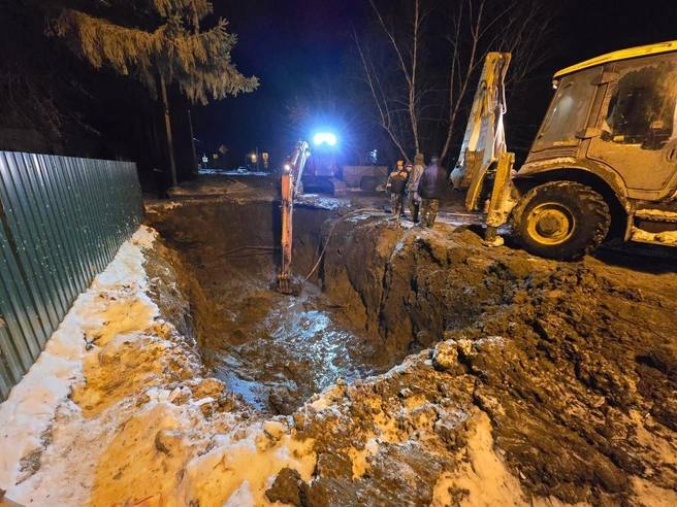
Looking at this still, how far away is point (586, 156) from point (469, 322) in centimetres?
283

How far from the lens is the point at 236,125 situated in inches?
979

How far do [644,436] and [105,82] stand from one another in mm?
14289

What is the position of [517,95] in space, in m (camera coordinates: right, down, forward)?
(7.23, -6.39, 11.68)

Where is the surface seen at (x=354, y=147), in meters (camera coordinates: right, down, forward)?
(1.08, -7.15, 19.56)

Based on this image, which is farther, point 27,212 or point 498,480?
point 27,212

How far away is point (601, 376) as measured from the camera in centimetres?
258

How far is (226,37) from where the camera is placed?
6137mm

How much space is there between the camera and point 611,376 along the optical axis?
255 cm

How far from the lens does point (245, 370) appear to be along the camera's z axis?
5465 mm

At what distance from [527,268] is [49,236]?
6.02 m

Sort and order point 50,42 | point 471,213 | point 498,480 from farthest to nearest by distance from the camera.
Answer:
1. point 471,213
2. point 50,42
3. point 498,480

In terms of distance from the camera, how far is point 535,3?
9.23 metres

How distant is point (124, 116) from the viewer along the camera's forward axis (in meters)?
11.2

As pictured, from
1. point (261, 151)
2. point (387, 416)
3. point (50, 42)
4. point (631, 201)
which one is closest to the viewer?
point (387, 416)

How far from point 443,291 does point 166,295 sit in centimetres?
451

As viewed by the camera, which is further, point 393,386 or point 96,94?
point 96,94

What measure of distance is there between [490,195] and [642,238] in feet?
6.82

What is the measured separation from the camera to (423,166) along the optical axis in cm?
794

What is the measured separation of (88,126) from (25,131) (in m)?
3.56

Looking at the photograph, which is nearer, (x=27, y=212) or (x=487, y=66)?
(x=27, y=212)

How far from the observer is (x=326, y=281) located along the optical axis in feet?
27.8

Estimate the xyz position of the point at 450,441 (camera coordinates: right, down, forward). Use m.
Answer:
(0.87, 1.46, 2.25)
